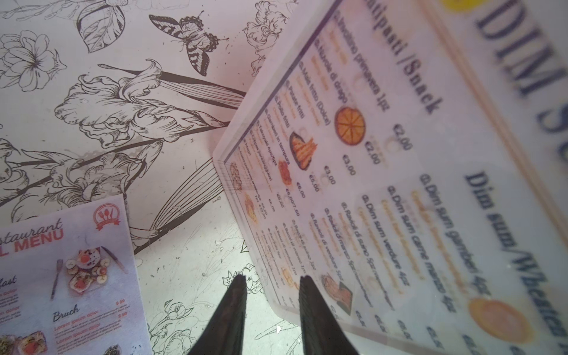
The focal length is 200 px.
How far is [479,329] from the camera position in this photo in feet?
0.23

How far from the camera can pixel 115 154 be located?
0.20 metres

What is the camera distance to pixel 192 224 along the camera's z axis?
0.665ft

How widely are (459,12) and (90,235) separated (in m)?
0.27

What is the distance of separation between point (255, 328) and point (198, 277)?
7.3 centimetres

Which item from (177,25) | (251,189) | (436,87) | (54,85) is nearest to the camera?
(436,87)

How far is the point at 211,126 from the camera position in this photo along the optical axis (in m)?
0.23

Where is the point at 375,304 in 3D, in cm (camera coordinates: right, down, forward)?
(4.9, 6.0, 9.7)

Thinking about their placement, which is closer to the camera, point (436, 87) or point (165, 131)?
point (436, 87)

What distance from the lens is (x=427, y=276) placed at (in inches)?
2.99

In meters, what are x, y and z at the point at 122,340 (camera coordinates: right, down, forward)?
(-0.128, 0.132, 0.167)

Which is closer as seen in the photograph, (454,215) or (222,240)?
(454,215)

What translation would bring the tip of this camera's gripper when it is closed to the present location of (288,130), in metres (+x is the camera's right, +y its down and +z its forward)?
(0.007, -0.073, 0.018)

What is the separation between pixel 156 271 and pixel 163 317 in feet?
0.12

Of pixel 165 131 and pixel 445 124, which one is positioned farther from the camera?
pixel 165 131

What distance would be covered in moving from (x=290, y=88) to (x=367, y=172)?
0.176ft

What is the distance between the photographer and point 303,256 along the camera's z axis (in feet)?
0.44

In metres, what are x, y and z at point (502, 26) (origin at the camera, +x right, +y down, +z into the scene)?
(0.056, -0.034, 0.049)

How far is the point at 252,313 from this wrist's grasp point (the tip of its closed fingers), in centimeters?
13.1

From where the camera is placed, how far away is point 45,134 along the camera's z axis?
0.19 metres

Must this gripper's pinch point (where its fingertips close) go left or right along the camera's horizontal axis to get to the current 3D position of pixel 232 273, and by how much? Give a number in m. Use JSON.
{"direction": "left", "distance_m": 0.042}

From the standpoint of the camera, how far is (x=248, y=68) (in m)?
0.27

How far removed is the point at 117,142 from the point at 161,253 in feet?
0.38

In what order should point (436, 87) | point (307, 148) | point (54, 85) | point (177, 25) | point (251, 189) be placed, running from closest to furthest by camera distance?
1. point (436, 87)
2. point (307, 148)
3. point (251, 189)
4. point (54, 85)
5. point (177, 25)

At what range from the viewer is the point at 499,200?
0.187 feet

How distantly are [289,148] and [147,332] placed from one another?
195 mm

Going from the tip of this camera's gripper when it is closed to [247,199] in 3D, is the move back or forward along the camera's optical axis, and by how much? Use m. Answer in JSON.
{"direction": "forward", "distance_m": 0.084}
